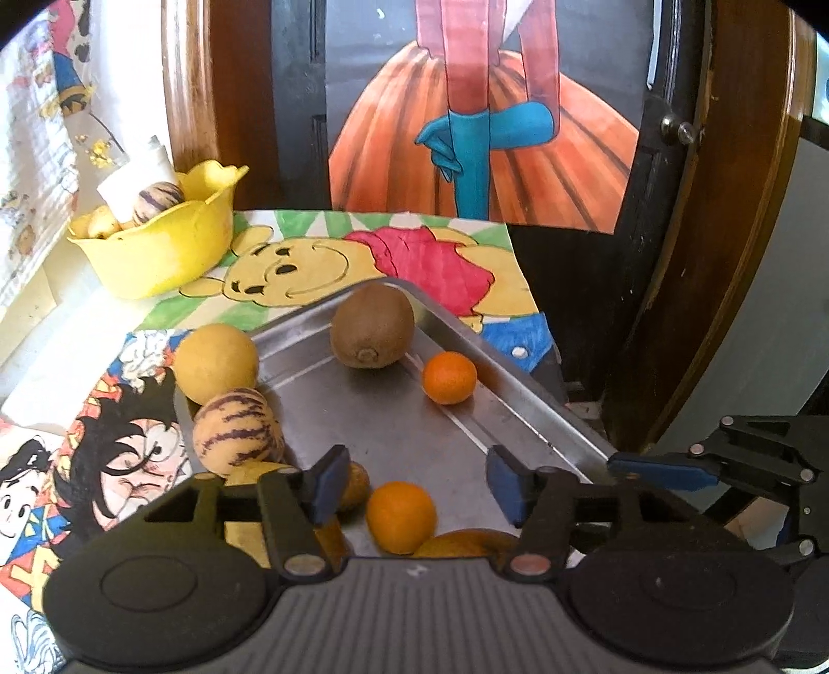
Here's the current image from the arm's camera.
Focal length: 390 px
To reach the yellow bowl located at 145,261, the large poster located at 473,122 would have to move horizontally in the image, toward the left.
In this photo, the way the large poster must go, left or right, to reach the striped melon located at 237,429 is left.
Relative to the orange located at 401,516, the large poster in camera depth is farther.
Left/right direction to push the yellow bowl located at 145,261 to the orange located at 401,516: right.
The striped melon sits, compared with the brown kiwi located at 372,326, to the left in the photo.
